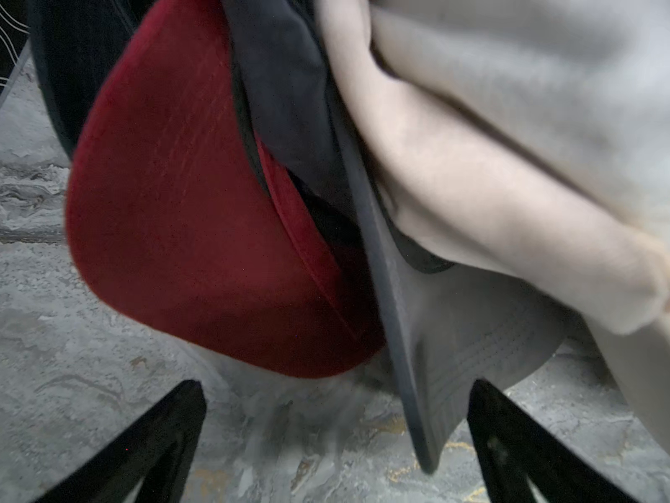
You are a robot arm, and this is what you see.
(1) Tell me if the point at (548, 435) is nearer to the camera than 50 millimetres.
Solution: no
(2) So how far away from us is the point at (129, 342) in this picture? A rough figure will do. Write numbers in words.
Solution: one hundred sixty-six millimetres
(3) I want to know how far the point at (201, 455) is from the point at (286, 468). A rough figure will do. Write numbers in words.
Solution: forty-four millimetres
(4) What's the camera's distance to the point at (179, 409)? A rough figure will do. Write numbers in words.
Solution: eighty-seven millimetres
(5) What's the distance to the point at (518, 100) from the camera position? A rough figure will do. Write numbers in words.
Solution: sixty millimetres
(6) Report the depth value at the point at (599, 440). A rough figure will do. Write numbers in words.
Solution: one hundred forty-nine millimetres
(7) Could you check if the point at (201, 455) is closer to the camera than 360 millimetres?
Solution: yes
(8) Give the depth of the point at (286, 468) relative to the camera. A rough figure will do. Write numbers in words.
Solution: one hundred forty-six millimetres
